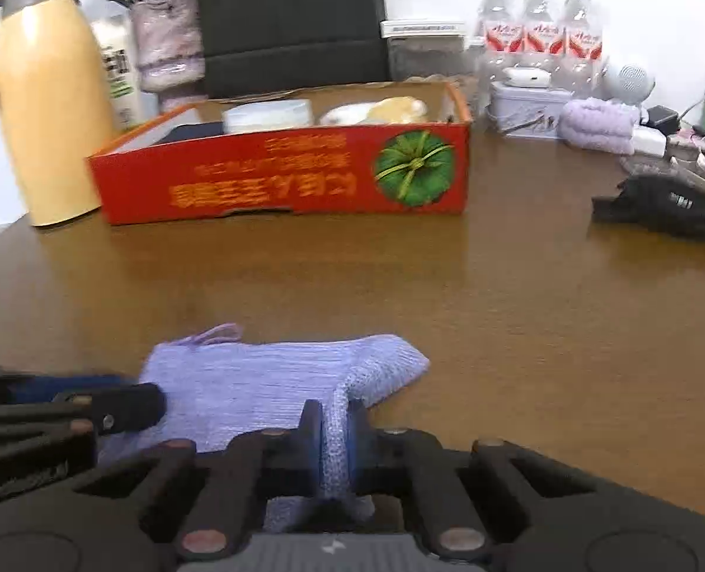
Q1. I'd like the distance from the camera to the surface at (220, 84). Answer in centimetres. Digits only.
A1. 55.1

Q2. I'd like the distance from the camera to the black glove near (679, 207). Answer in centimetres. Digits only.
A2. 26.0

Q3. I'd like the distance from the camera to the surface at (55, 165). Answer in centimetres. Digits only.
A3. 36.4

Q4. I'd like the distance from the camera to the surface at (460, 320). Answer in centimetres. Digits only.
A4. 21.4

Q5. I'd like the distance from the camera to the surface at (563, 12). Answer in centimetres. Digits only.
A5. 48.2

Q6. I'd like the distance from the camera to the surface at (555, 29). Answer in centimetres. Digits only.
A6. 48.3

